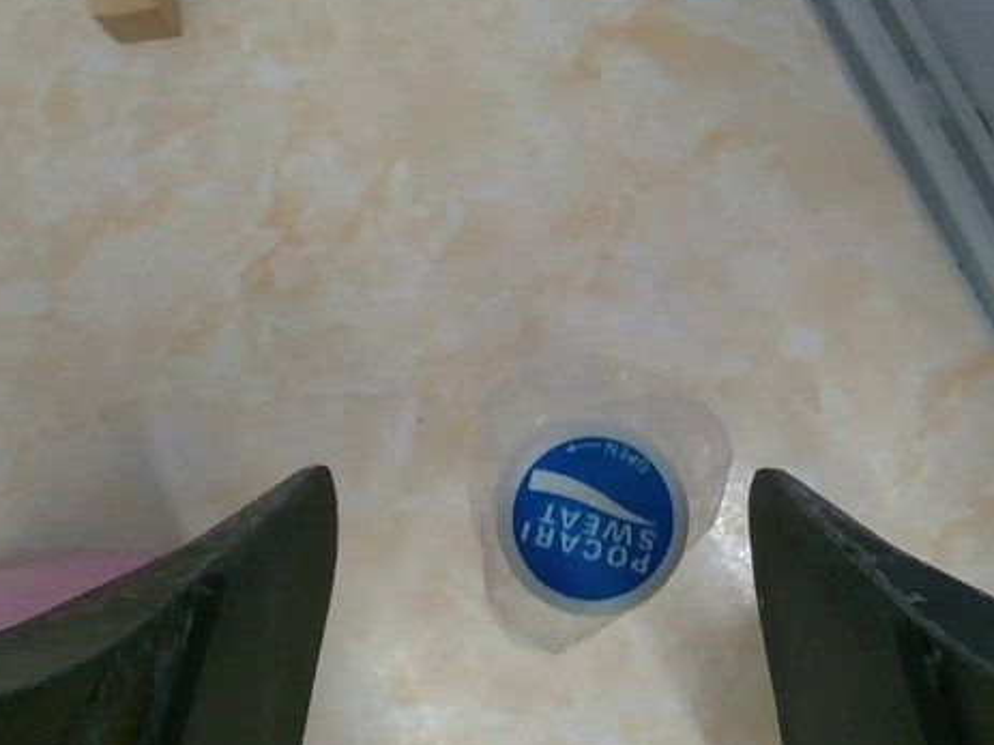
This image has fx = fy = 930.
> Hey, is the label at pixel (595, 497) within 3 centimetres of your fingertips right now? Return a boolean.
true
